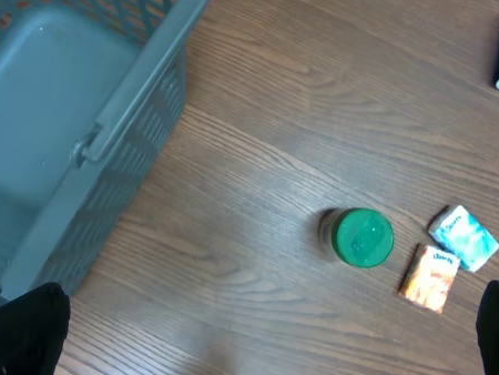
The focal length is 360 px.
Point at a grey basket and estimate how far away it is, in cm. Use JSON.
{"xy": [47, 69], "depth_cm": 46.8}
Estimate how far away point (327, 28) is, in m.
0.508
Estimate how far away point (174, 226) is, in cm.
46.3
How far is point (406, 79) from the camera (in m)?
0.510
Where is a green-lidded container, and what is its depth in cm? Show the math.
Pixel: (355, 229)
Edge pixels: (356, 209), (356, 266)
Size in pixels = 266 − 209 = 57 px
True size ≈ 6.3 cm
Depth = focal length × true size ÷ size in pixels = 360 × 6.3 ÷ 57 = 39.8 cm
